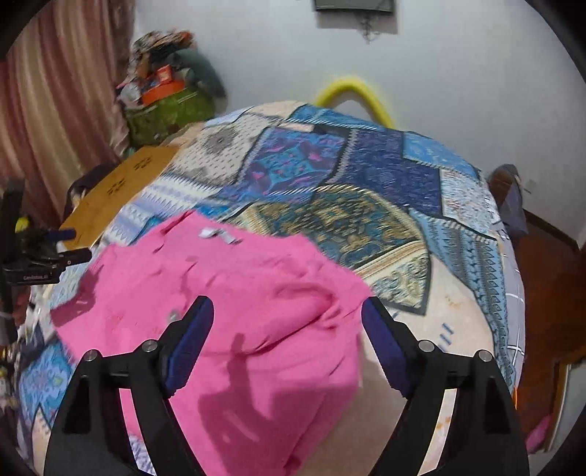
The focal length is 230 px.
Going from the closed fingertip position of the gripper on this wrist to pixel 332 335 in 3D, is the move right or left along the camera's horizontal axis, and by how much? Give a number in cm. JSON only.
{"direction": "right", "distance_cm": 3.2}

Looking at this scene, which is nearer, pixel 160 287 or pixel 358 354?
pixel 358 354

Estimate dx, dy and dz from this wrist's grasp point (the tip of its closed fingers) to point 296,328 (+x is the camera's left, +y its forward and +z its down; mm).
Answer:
(-6, 28, 26)

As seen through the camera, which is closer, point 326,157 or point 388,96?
point 326,157

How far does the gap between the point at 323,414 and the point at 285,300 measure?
94 mm

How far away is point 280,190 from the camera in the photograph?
0.378 meters

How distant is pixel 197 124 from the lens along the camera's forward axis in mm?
886

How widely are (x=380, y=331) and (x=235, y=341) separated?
4.23 inches

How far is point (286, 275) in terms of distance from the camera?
0.631 feet

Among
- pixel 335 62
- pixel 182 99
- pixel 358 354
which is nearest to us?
pixel 358 354

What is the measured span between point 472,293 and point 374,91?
3.791 feet

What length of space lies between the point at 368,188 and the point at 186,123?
1378 mm

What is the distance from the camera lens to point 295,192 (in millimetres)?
352

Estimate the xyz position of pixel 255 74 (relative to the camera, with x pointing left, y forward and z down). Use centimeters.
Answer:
(18.8, 111.5, -105.3)

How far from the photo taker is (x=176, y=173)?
48.5 cm

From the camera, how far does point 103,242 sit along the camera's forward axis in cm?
37.8

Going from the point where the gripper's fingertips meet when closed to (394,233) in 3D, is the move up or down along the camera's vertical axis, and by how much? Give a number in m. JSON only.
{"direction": "up", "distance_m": 0.047}

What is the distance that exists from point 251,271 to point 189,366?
132mm

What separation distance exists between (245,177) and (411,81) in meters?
1.051

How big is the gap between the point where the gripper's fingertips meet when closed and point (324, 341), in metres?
0.045

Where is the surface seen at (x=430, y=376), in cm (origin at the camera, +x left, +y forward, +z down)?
(-4.5, 5.1, 4.1)

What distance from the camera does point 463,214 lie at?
304 millimetres

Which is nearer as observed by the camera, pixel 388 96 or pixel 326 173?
pixel 326 173

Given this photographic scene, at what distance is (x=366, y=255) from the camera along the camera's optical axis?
217mm

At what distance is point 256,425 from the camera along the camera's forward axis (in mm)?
112

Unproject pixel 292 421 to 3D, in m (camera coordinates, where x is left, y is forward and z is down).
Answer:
(-0.004, 0.115, 0.117)

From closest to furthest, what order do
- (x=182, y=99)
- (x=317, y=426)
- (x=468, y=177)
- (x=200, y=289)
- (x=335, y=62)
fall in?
(x=317, y=426) → (x=200, y=289) → (x=468, y=177) → (x=335, y=62) → (x=182, y=99)
